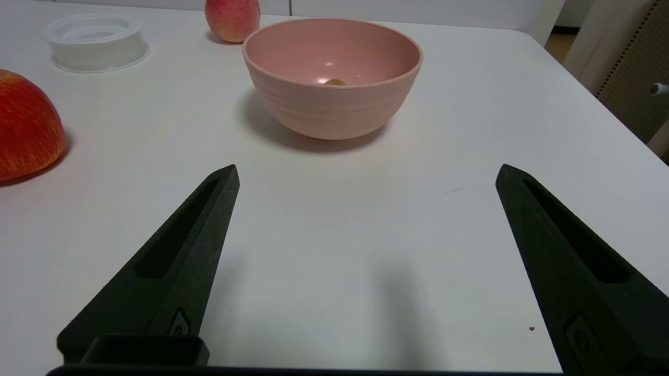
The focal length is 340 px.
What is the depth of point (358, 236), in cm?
23.5
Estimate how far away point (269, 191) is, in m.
0.262
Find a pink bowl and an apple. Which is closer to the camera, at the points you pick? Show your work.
Pink bowl: pixel (305, 51), depth ≈ 34.4 cm
Apple: pixel (31, 127), depth ≈ 24.3 cm
Compare the depths: 24.3 < 34.4
Closer: apple
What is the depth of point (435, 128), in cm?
33.7
